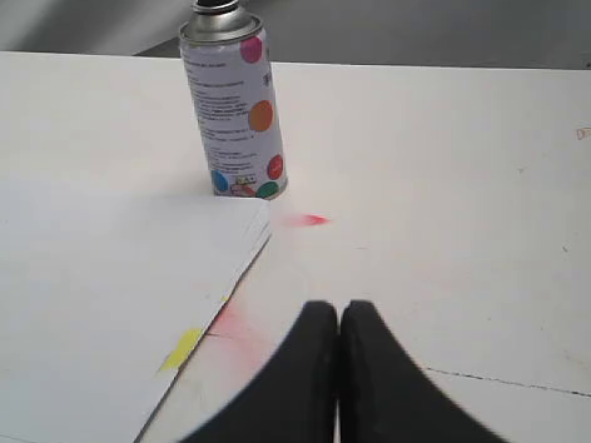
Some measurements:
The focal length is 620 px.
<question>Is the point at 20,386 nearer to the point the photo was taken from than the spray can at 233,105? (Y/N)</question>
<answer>Y</answer>
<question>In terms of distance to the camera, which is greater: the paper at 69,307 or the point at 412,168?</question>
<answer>The point at 412,168</answer>
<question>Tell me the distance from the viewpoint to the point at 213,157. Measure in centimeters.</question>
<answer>46.2 cm</answer>
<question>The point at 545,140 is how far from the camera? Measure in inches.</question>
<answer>20.2 in</answer>
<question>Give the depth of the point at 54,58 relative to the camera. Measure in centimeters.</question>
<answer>79.9 cm</answer>
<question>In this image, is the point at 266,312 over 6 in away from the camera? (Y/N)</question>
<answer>Y</answer>
